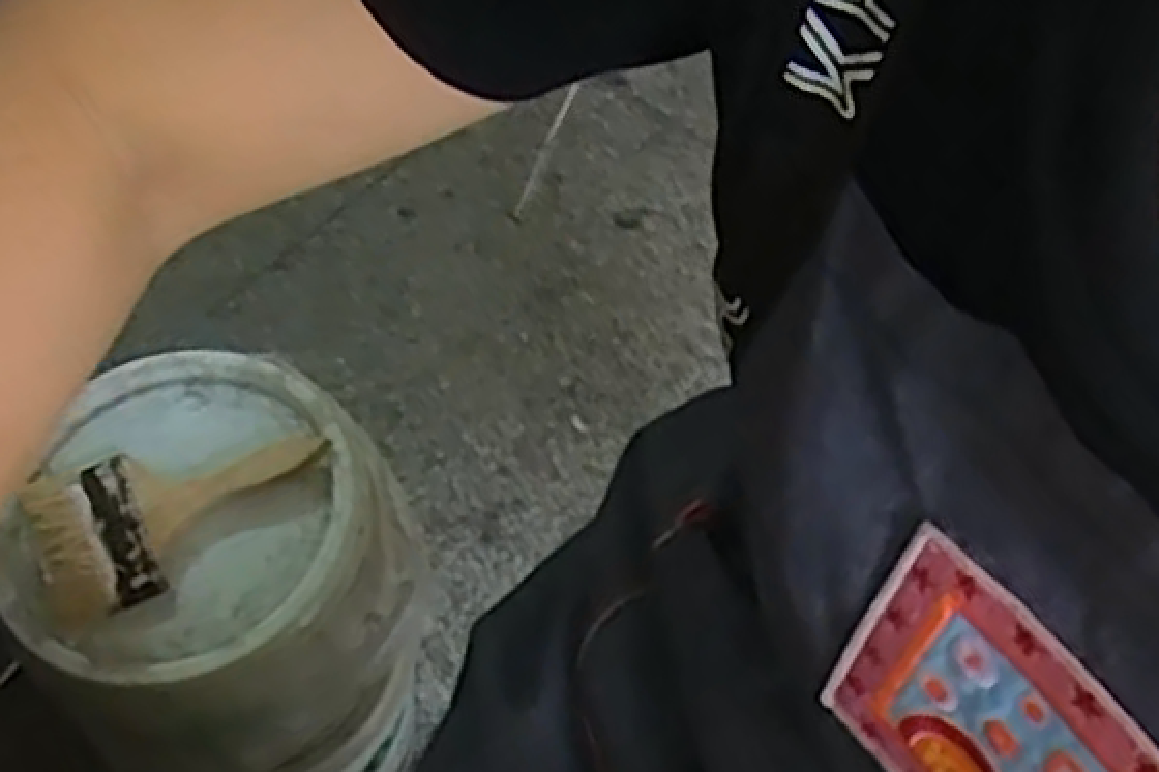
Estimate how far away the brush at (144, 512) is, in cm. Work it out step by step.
Opposite edges: (28, 536), (328, 443)
True size across the view ≈ 21.1 cm
Size in the image = √((328 - 28)² + (536 - 443)²) = 314 px
Focal length ≈ 1240 px
Depth = focal length · true size / size in the image = 1240 · 21.1 / 314 = 83.3 cm
